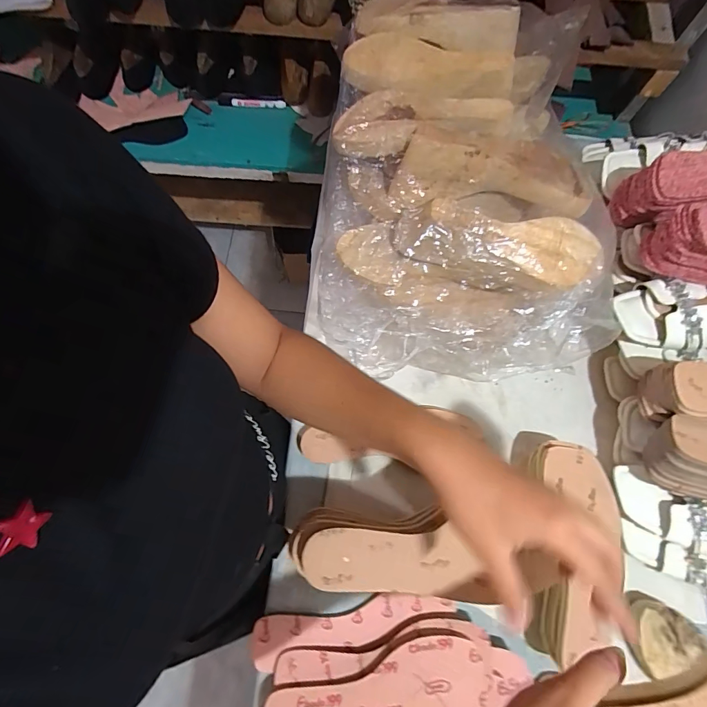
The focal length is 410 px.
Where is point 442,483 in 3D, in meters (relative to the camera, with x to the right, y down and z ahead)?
(0.059, 0.086, 0.268)

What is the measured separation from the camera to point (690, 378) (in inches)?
18.27

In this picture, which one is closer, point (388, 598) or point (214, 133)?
point (388, 598)

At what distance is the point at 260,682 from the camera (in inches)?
18.68

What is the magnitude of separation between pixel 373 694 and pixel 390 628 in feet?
0.22

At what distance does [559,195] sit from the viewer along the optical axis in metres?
0.43

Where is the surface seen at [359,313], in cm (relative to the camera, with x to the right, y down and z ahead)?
(0.6, -4.3, 44.4)

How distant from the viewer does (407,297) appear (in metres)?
0.43

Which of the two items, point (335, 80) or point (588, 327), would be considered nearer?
point (588, 327)

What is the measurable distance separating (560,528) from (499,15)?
59.0cm

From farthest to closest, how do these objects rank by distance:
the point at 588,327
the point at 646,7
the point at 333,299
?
the point at 646,7 > the point at 588,327 > the point at 333,299

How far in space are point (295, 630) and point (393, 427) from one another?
35.3 cm

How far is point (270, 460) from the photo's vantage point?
45.1 centimetres

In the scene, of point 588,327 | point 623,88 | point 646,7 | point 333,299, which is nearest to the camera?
point 333,299

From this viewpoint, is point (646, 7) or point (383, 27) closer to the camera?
point (383, 27)

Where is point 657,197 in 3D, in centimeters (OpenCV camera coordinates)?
(38.8, -20.0, 51.8)

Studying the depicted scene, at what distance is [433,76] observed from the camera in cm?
48.7

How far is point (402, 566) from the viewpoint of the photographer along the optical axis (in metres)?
0.36

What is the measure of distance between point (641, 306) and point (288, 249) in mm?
1048

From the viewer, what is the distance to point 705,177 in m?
0.51

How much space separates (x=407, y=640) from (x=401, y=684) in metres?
0.04

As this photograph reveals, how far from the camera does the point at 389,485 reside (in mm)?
552

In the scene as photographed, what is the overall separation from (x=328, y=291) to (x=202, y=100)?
76.2cm
